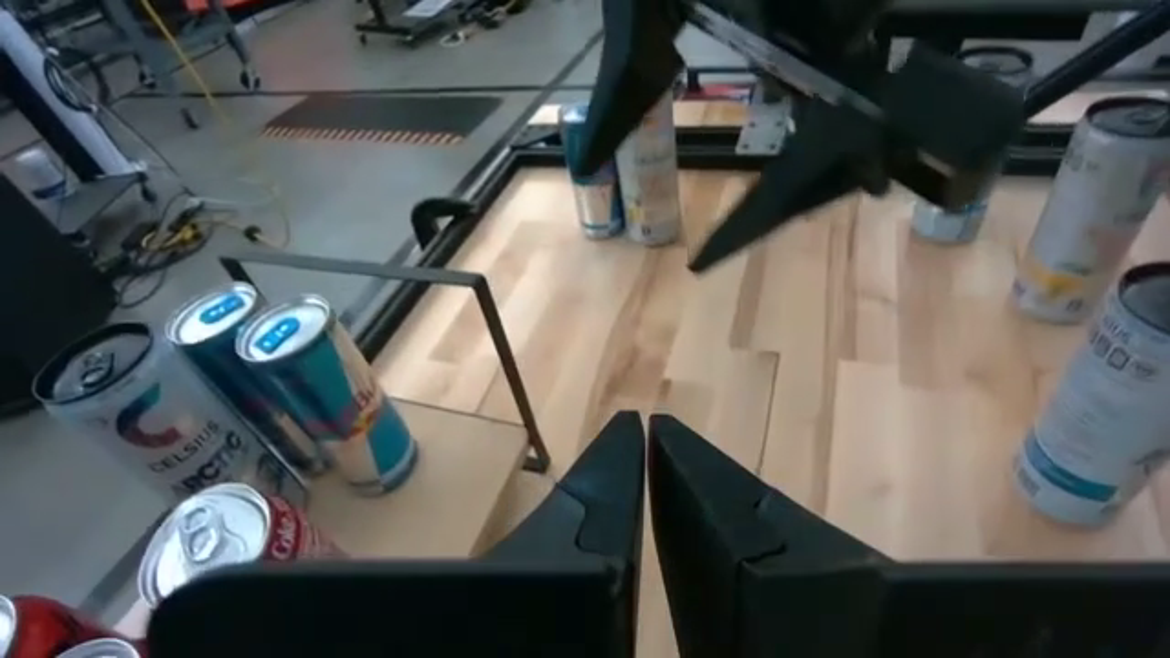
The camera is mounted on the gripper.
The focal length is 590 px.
Q1. How far does the blue-and-white can located at (295,344) extend at its longest?
A1. roughly 136 millimetres

Q2. From the blue-and-white can located at (295,344), how far is the silver can located at (648,158)?
A2. roughly 353 millimetres

Q3. Jaw opening for the blue-and-white can located at (295,344)?
A3. roughly 49 millimetres

Q4. How far into the scene is the silver canned beverage located at (1110,180), counting from the camera?
A4. roughly 371 millimetres

